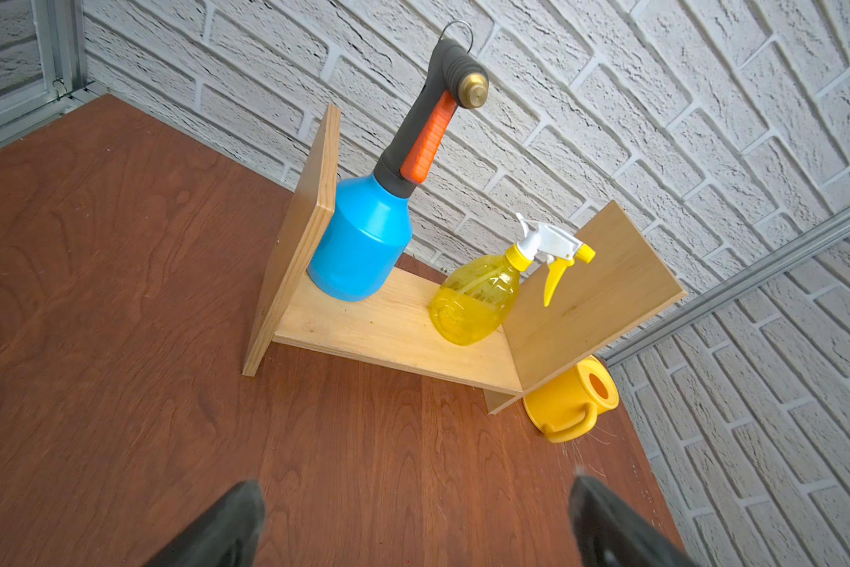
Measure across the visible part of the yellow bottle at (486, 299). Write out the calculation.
True span ≈ 18.6 cm
Edges: (444, 337), (566, 231)
Span in the image = sqrt((566 - 444)^2 + (337 - 231)^2) = 162 px
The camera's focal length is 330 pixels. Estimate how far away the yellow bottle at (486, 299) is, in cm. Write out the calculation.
Distance from the camera = focal length * true span / span in the image = 330 * 18.6 / 162 = 37.9 cm
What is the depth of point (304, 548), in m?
0.295
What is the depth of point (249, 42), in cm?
44.8
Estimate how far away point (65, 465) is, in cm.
24.5
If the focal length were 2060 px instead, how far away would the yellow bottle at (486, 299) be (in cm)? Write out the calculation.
Distance from the camera = focal length * true span / span in the image = 2060 * 18.6 / 162 = 236.5 cm
